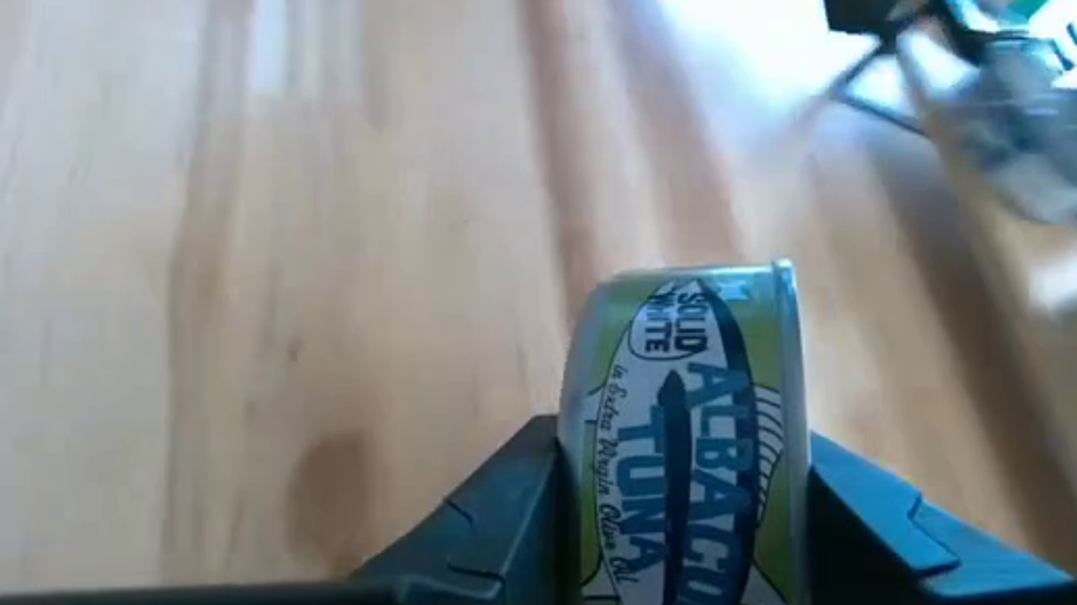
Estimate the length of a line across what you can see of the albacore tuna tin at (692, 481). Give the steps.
Physical span ≈ 2.9 cm
Edge pixels: (573, 483), (804, 481)
Apparent span = √((804 - 573)² + (483 - 481)²) = 231 px
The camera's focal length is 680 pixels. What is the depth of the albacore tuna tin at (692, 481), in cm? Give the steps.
Distance = focal length × physical span / apparent span = 680 × 2.9 / 231 = 8.5 cm
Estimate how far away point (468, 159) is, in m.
0.204
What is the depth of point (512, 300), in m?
0.190
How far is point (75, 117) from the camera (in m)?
0.146
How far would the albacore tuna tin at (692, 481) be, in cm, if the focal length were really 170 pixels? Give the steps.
Distance = focal length × physical span / apparent span = 170 × 2.9 / 231 = 2.1 cm
